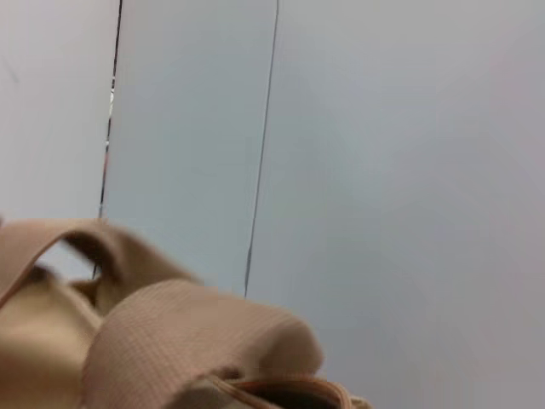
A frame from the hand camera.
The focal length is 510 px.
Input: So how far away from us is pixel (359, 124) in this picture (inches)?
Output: ~23.9in.
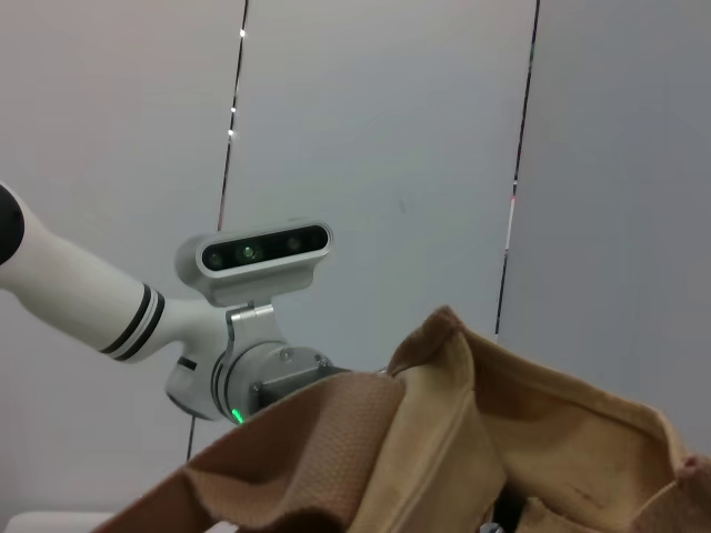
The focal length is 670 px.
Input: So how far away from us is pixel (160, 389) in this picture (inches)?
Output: ~32.4in.
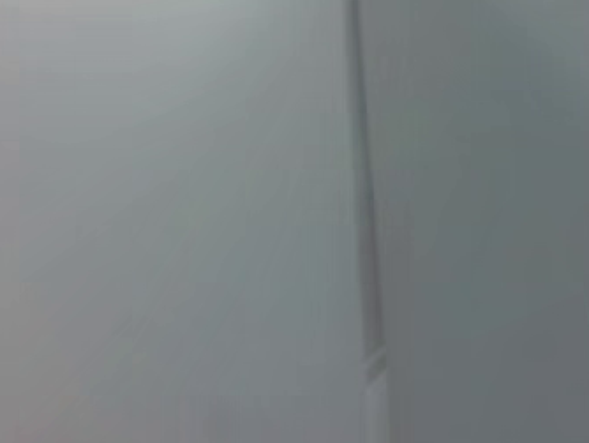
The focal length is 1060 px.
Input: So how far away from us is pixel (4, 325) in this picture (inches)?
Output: ~36.5in.
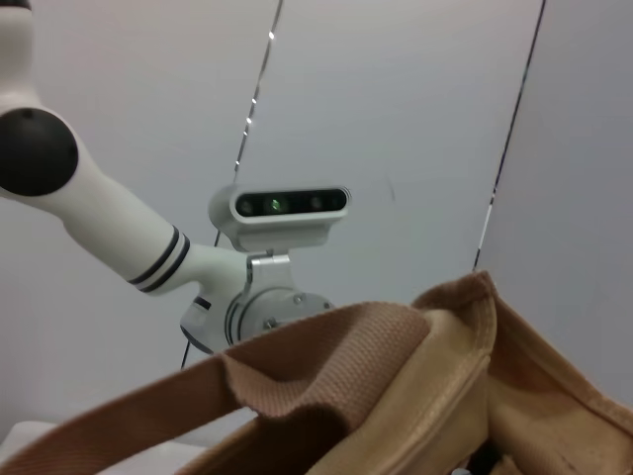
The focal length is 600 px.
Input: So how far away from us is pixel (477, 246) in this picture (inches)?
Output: ~36.6in.
